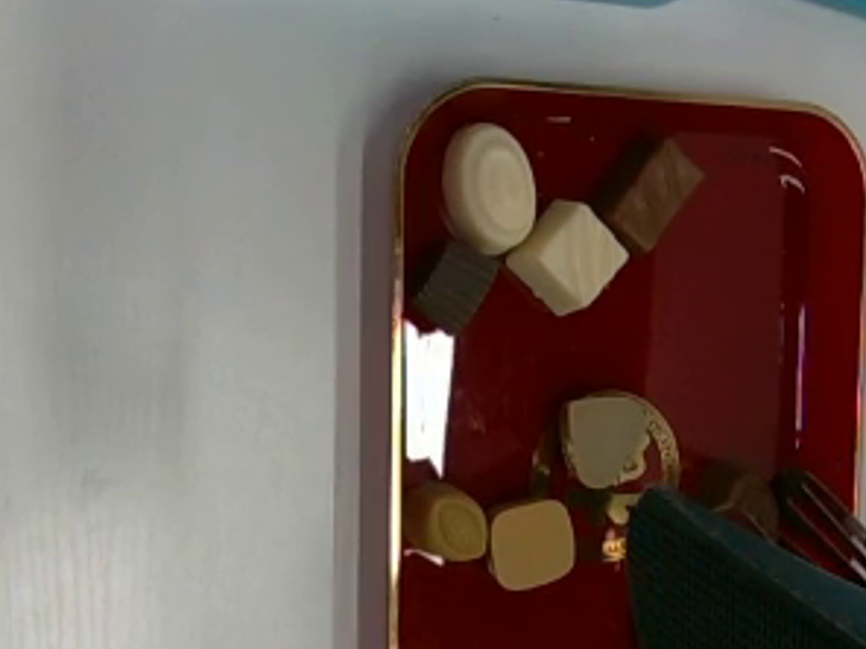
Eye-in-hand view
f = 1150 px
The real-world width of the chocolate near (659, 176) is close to 24 millimeters.
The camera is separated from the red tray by 378 millimeters.
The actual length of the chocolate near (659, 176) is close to 33 millimeters.
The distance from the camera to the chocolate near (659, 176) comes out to 349 millimeters.
